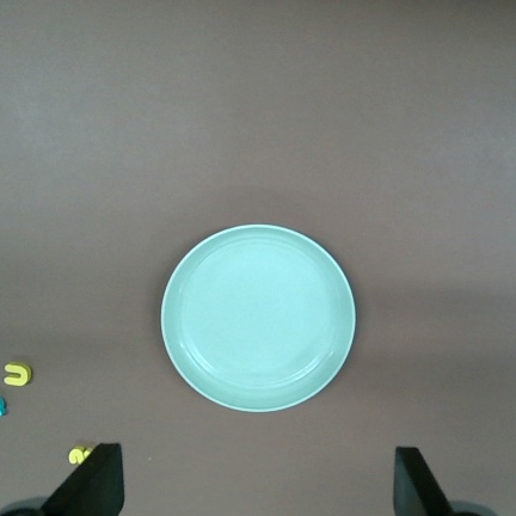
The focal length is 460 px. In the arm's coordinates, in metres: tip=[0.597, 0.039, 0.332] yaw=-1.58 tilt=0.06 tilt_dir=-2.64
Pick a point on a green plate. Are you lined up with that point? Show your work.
Green plate: at (258, 318)
Going straight down, the gripper lands at: (270, 292)
Error right in the image ≈ -0.013 m
Error up in the image ≈ -0.028 m
Image right, in the arm's axes = (cos(yaw), sin(yaw)) = (cos(-1.58), sin(-1.58)) = (-0.009, -1.000)
Image up, in the arm's axes = (-sin(yaw), cos(yaw)) = (1.000, -0.009)
Move = error right * image right + error up * image up = -0.013 * (-0.009, -1.000) + (-0.028) * (1.000, -0.009) = (-0.028, 0.013) m
Goal = tip + move = (0.597, 0.039) + (-0.028, 0.013) = (0.569, 0.052) m
Length of the move = sqrt((-0.028)^2 + 0.013^2) = 0.031 m
Lined up (within 0.02 m)? 0.031 >= 0.02, so no
